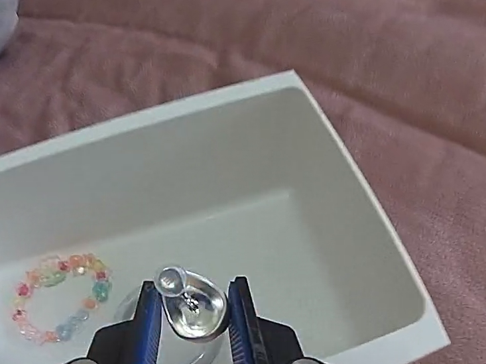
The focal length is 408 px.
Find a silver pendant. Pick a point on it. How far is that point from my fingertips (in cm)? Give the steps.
Where the fingertips would meet: pixel (200, 299), depth ≈ 12.9 cm
Silver pendant: pixel (193, 311), depth ≈ 13.2 cm
Forward = object depth − fingertip depth = 13.2 − 12.9 = 0.3 cm
Right of the fingertips ≈ -0.2 cm
Down from the fingertips ≈ 0.5 cm
Straight-line distance = √(forward² + right² + down²) = √(0.3² + (-0.2)² + 0.5²) = 0.6 cm
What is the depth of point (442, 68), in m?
0.313
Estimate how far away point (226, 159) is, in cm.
27.3
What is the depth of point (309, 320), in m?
0.246
